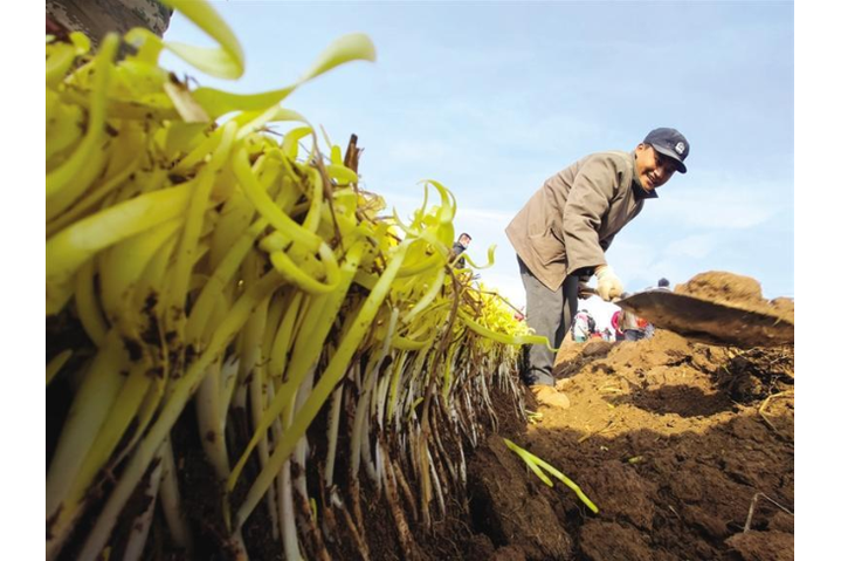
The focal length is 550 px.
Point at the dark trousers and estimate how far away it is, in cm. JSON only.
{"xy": [546, 321], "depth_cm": 305.5}
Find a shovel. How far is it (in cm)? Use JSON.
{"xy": [709, 319], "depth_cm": 189.0}
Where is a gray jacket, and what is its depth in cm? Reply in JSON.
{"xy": [577, 216], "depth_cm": 277.8}
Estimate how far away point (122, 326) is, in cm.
75.8
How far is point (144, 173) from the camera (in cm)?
78.0
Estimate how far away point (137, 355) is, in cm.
76.8
